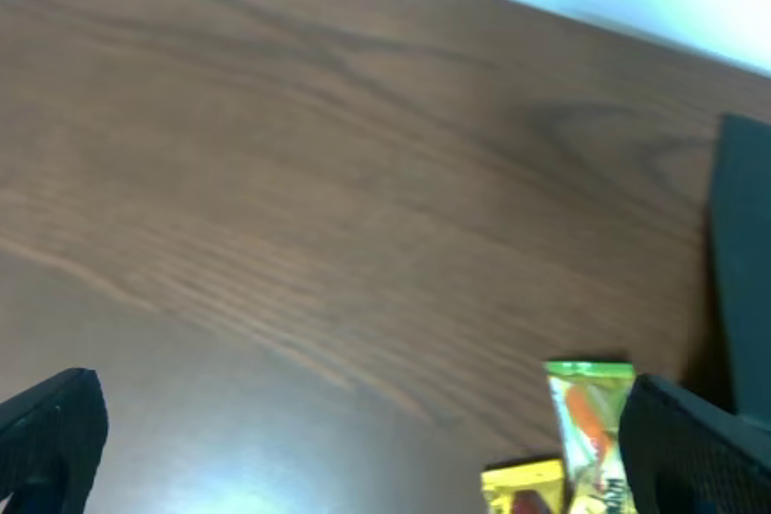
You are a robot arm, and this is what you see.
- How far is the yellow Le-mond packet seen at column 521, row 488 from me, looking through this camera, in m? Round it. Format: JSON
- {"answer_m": 0.38}
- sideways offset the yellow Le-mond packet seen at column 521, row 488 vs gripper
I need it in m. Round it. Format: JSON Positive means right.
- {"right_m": 0.11}
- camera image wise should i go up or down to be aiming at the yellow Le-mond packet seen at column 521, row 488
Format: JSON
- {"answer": "down"}
